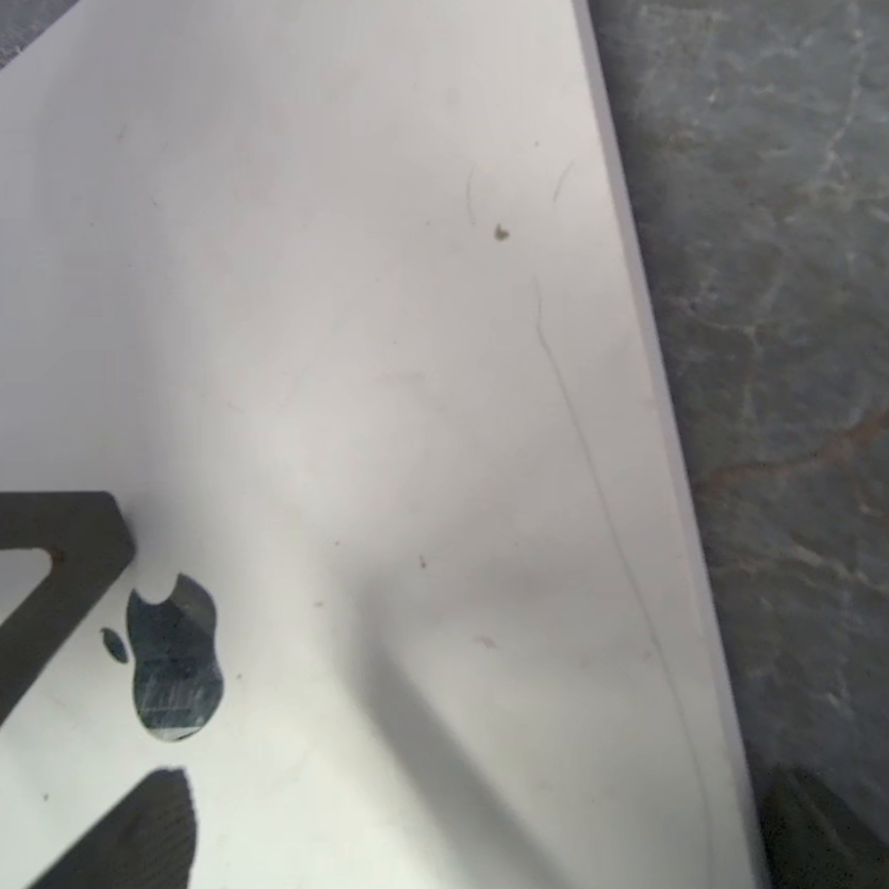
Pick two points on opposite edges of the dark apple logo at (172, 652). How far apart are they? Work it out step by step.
Real size ≈ 2.8 cm
Opposite edges: (148, 600), (206, 725)
Size in pixels = √((206 − 148)² + (725 − 600)²) = 138 px
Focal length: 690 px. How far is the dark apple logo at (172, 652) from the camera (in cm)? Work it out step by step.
Depth = focal length × real size / size in pixels = 690 × 2.8 / 138 = 14.0 cm
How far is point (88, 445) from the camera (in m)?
0.162
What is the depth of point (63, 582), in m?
0.135
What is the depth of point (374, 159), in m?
0.122
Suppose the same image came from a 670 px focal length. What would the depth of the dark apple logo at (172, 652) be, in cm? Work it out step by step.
Depth = focal length × real size / size in pixels = 670 × 2.8 / 138 = 13.6 cm
